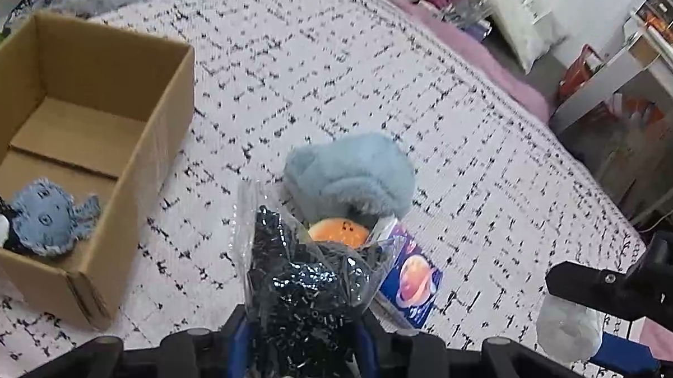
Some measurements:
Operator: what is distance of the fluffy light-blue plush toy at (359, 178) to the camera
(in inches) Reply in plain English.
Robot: Along the camera's viewing axis, the fluffy light-blue plush toy at (359, 178) is 11.2 inches out.
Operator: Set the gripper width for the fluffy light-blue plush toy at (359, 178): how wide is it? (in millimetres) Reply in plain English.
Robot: The true width of the fluffy light-blue plush toy at (359, 178) is 63 millimetres.
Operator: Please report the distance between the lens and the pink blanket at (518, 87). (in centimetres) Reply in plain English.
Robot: In this image, the depth of the pink blanket at (518, 87) is roughly 60.8 centimetres.
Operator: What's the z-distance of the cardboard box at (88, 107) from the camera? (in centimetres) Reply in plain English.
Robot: The estimated depth of the cardboard box at (88, 107) from the camera is 33.1 centimetres.
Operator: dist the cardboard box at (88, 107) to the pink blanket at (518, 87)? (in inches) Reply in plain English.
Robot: The segment joining the cardboard box at (88, 107) and the pink blanket at (518, 87) has a length of 24.7 inches.
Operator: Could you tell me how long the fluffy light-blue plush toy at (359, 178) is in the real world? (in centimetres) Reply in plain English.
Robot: In real life, the fluffy light-blue plush toy at (359, 178) is about 9.4 centimetres long.
